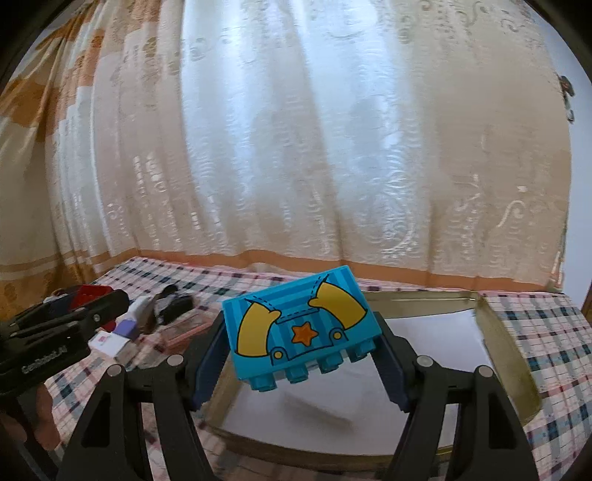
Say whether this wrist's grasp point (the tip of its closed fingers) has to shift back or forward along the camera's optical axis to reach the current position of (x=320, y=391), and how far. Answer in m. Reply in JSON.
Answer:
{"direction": "forward", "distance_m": 0.064}

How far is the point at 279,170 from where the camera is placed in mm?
349

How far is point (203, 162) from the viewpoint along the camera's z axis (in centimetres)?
36.8

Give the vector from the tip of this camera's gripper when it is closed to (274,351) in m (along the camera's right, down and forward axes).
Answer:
(-0.011, 0.002, -0.045)

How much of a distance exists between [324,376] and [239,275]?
28.0 cm

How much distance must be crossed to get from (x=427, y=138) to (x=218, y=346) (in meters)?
0.340

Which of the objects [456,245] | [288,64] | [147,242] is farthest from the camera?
[147,242]

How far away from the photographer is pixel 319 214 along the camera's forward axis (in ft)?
1.165

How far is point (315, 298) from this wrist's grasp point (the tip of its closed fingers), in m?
0.036

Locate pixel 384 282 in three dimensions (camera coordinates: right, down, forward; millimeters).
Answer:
(147, 47, 370)

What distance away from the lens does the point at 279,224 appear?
401 millimetres

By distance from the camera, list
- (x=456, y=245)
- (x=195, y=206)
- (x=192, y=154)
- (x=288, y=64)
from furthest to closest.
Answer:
(x=195, y=206), (x=192, y=154), (x=456, y=245), (x=288, y=64)

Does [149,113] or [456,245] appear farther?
[149,113]

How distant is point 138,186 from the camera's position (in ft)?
1.519

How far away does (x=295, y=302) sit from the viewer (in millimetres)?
97

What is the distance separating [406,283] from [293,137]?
0.988 ft

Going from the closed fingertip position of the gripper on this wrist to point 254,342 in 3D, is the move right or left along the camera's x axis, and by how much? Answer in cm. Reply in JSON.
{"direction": "left", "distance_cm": 1.9}

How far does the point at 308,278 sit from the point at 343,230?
0.282 meters

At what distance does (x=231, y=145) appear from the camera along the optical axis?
38.3cm

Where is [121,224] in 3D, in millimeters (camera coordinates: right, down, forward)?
(-542, -96, 538)

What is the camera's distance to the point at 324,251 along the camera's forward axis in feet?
1.271

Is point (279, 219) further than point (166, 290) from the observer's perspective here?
Yes

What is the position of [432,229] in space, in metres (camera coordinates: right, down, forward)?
(0.211, -0.041, 0.312)

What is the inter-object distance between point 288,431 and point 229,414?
0.194ft

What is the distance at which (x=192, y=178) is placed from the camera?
38.7 centimetres

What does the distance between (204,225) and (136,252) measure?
35.1 cm
